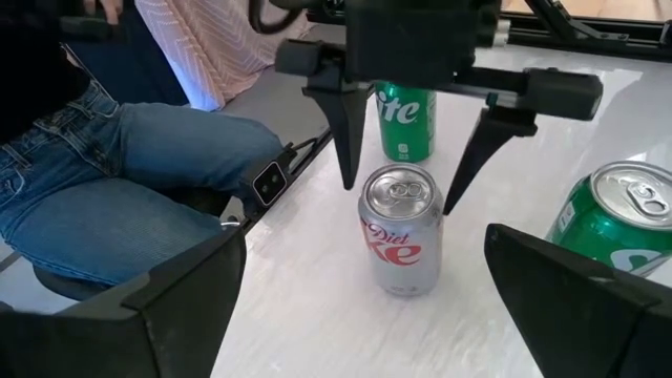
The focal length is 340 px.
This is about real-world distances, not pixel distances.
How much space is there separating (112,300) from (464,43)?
5.41 inches

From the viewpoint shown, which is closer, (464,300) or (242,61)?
(464,300)

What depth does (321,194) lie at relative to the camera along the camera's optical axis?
424 millimetres

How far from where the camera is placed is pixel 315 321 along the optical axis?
0.322m

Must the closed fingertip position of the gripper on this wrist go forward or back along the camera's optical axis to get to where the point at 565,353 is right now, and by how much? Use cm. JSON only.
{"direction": "back", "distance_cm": 3.4}

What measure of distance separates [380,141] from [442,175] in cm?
10.1

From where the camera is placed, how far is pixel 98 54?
1638mm

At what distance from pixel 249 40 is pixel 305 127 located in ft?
2.412

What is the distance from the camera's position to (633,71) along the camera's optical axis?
1.508 ft

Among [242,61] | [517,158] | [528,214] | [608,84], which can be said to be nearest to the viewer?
[528,214]

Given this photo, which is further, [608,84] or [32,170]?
[32,170]

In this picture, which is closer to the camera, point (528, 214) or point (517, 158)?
point (528, 214)

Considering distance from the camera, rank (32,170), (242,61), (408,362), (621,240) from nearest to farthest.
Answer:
(621,240), (408,362), (32,170), (242,61)

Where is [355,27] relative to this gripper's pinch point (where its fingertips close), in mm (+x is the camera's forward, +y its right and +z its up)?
(30, -2, 84)

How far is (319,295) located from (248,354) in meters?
0.084

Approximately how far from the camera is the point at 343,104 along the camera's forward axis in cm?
21.4

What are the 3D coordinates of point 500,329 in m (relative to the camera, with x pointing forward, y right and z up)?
(0.287, 0.141, -0.121)

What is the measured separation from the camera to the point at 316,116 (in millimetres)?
1730

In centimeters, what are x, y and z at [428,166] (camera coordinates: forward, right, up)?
(42.0, 11.6, 2.4)

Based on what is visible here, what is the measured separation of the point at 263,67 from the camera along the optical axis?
2.147 m

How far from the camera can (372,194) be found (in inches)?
9.96

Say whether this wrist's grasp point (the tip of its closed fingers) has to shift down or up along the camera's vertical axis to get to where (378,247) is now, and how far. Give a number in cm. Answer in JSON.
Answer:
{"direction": "down", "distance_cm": 2.8}

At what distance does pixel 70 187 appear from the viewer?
0.639 metres

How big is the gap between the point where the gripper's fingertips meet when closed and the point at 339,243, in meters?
0.268

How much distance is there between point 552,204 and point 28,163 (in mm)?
818

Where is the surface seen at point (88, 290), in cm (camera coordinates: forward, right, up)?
(60.3, -43.9, -18.6)

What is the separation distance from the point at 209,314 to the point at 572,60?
605mm
